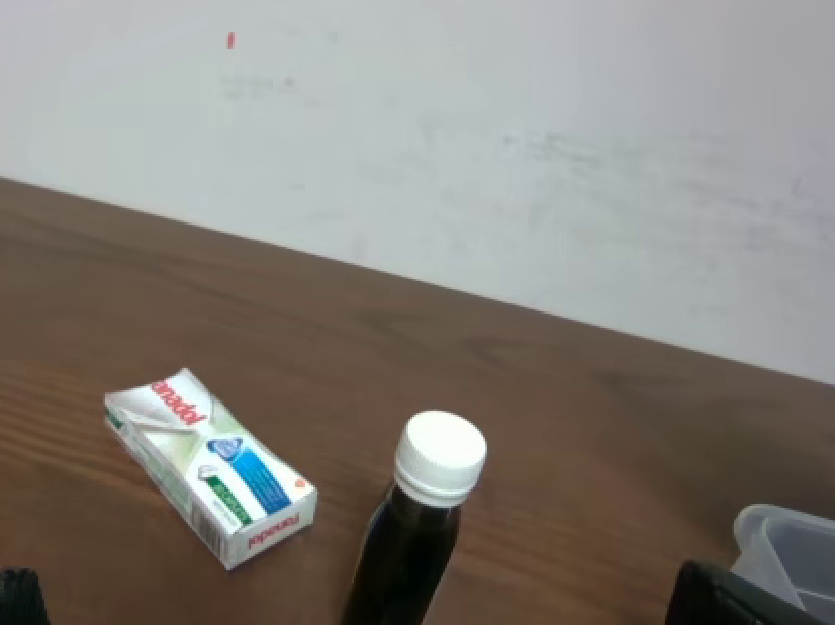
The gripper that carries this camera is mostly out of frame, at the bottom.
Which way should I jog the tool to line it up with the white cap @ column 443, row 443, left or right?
Right.
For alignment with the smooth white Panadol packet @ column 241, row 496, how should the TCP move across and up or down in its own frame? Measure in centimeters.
Left: 4.5 cm, down: 11.0 cm.
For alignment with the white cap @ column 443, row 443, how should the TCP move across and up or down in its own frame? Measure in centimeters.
Right: 3.5 cm, down: 4.9 cm.
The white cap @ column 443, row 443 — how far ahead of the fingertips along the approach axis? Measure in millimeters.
118 mm.
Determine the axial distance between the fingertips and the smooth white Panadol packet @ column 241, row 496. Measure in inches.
6.6 in.
